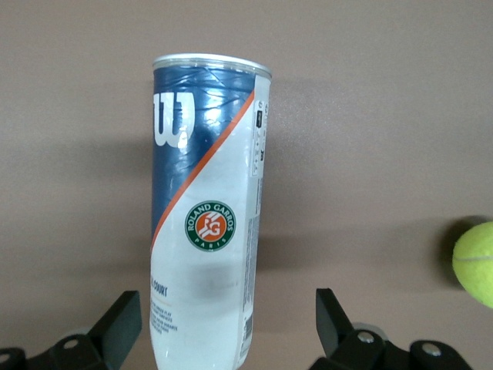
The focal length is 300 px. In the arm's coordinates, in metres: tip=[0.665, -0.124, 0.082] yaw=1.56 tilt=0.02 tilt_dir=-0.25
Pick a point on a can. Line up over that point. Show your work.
Can: pixel (208, 216)
Where the gripper would land: (230, 279)
Offset right in the image ≈ -0.011 m
Offset up in the image ≈ 0.041 m
Image right, in the arm's axes = (cos(yaw), sin(yaw)) = (cos(1.56), sin(1.56)) = (0.011, 1.000)
Image up, in the arm's axes = (-sin(yaw), cos(yaw)) = (-1.000, 0.011)
Move = offset right × image right + offset up × image up = -0.011 × (0.011, 1.000) + 0.041 × (-1.000, 0.011) = (-0.041, -0.011) m
New position = tip + move = (0.665, -0.124) + (-0.041, -0.011) = (0.624, -0.135) m
Length of the move = √((-0.041)² + (-0.011)²) = 0.042 m
Lined up before the move (within 0.02 m)? 0.042 ≥ 0.02, so no
